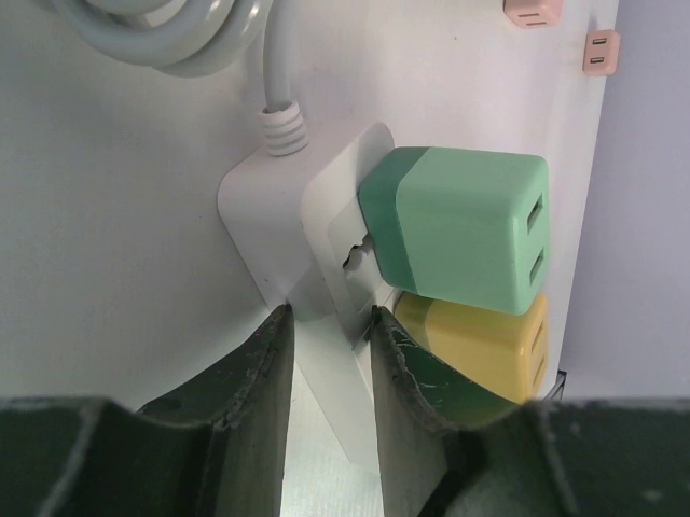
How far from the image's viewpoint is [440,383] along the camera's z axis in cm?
8.4

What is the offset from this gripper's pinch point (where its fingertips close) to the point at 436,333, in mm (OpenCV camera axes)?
(34, 6, 1)

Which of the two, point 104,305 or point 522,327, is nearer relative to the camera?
point 104,305

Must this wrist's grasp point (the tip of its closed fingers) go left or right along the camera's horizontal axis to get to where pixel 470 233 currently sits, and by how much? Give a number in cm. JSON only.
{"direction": "right", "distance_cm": 3.5}

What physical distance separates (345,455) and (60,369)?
14.1 cm

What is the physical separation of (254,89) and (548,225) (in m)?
0.092

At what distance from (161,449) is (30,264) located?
0.070 metres

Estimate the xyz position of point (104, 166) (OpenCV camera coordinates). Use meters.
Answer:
(-0.054, -0.021, 0.102)

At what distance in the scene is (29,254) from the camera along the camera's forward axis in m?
0.092

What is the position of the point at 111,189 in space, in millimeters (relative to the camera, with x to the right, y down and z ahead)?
(-53, -16, 104)

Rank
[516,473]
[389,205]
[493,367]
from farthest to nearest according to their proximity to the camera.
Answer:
[493,367] → [389,205] → [516,473]

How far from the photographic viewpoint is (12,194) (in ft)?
0.290

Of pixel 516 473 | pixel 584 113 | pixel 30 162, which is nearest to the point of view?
pixel 516 473

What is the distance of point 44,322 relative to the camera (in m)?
0.097

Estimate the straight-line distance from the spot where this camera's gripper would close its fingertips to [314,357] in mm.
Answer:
17

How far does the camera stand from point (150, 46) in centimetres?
8.2

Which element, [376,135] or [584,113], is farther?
[584,113]

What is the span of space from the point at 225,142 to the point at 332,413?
0.108 m

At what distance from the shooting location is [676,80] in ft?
2.003

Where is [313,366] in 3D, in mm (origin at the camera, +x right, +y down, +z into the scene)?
(-11, 38, 161)

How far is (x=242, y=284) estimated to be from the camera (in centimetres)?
14.2

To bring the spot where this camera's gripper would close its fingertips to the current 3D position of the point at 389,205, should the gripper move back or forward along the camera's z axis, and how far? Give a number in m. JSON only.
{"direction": "back", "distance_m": 0.027}

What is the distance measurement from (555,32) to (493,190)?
35.1 cm

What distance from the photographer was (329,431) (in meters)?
0.196

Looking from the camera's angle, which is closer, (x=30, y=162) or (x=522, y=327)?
(x=30, y=162)

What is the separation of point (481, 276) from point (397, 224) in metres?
0.026

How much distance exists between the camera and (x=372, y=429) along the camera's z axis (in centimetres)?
17.3
